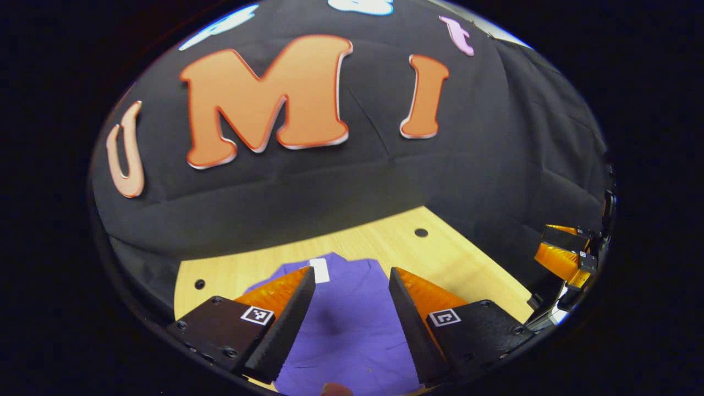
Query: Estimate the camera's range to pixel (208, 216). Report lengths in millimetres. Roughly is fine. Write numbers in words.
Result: three hundred eighty-three millimetres
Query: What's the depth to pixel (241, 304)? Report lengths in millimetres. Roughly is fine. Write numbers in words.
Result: sixty-six millimetres
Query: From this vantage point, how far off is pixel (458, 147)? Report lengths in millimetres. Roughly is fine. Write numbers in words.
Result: five hundred fifty millimetres
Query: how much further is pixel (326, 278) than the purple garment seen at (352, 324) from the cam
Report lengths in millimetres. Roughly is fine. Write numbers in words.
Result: one hundred thirty-seven millimetres
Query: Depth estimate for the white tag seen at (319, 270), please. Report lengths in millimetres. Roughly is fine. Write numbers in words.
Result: four hundred ninety-seven millimetres
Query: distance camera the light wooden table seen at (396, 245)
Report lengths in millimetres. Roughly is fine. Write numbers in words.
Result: five hundred eighty-three millimetres
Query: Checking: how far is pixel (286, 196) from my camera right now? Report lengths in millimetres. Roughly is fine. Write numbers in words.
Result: four hundred forty-six millimetres
